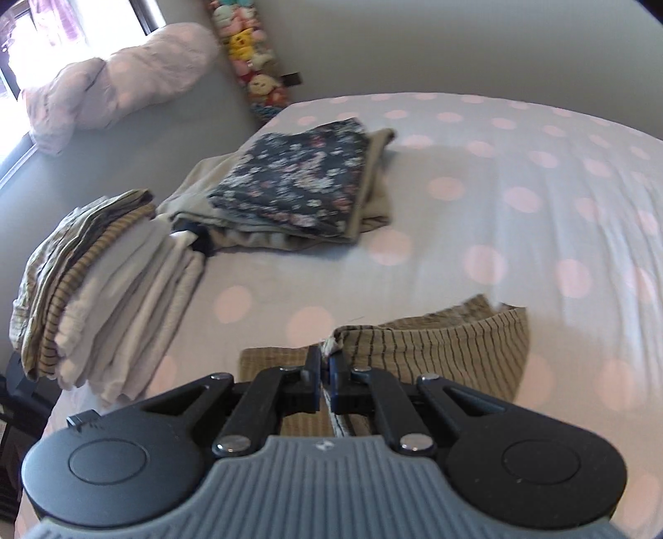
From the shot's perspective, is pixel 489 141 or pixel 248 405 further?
pixel 489 141

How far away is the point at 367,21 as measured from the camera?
118.0cm

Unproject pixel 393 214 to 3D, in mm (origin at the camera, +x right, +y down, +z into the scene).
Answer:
(111, -107, 508)

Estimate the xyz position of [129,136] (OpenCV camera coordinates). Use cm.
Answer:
(-91.4, -66.3, 112.6)

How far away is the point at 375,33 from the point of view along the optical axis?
1225mm

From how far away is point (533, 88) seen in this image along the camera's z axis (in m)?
1.07

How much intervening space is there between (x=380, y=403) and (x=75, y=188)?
1.45m

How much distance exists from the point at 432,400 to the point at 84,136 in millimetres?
1500

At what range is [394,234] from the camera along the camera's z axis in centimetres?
48.0

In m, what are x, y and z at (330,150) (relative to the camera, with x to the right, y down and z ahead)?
(0.007, -0.225, 0.514)

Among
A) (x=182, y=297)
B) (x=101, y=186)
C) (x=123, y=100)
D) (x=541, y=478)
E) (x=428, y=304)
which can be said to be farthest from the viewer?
(x=101, y=186)

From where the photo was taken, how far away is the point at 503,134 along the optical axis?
586 millimetres

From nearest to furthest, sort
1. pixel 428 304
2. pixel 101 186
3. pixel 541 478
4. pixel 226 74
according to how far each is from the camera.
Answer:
pixel 541 478, pixel 428 304, pixel 101 186, pixel 226 74

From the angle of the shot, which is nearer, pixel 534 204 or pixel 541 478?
pixel 541 478

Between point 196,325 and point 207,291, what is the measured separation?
6.9 centimetres

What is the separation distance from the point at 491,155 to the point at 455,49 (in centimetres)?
108.9

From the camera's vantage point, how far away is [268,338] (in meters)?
0.43

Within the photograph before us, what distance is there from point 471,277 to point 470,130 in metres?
0.43

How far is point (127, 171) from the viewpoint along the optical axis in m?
1.17

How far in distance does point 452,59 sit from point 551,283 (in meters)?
1.41

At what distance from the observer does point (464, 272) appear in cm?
40.7

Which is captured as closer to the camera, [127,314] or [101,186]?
[127,314]

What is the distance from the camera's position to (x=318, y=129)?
1.763 feet
